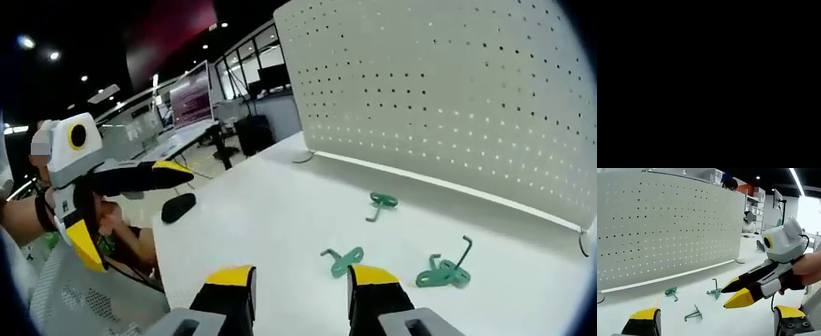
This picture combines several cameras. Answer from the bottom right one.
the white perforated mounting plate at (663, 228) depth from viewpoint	383 mm
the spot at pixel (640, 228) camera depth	334 mm
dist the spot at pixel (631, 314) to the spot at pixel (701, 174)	3505 mm
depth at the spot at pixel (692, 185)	400 mm
